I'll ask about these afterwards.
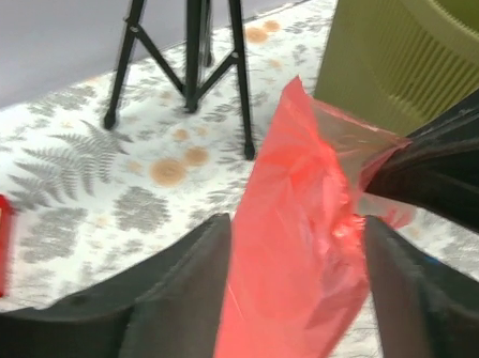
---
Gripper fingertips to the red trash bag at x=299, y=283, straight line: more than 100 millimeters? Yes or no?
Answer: No.
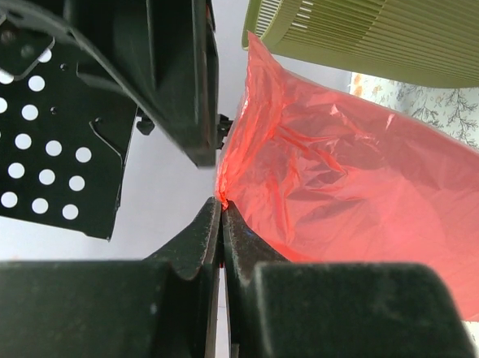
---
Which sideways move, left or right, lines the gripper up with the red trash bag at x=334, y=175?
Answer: Right.
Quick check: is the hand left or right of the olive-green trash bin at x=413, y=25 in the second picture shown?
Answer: Left.
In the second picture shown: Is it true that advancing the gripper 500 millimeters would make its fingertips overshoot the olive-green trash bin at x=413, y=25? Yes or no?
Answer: Yes.
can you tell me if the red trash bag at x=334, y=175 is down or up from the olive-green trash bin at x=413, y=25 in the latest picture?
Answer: Down.
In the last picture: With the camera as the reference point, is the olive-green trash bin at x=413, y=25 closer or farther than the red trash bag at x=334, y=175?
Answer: Farther.
